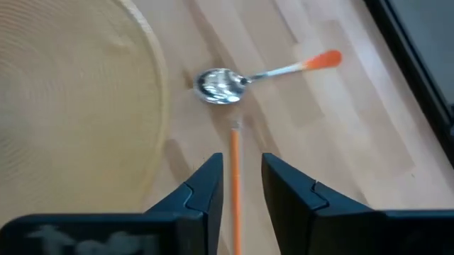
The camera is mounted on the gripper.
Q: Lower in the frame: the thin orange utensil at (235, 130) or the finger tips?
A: The finger tips are lower in the frame.
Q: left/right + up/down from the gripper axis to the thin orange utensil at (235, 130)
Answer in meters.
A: Move 0.001 m right and 0.042 m down.
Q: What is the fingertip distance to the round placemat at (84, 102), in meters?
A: The round placemat at (84, 102) is 0.206 m away.
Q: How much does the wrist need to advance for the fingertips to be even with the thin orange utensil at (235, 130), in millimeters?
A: 149 mm in the pointing direction.
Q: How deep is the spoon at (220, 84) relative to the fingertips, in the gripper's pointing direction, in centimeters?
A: Around 15.3 cm forward.
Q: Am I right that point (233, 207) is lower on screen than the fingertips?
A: Yes.
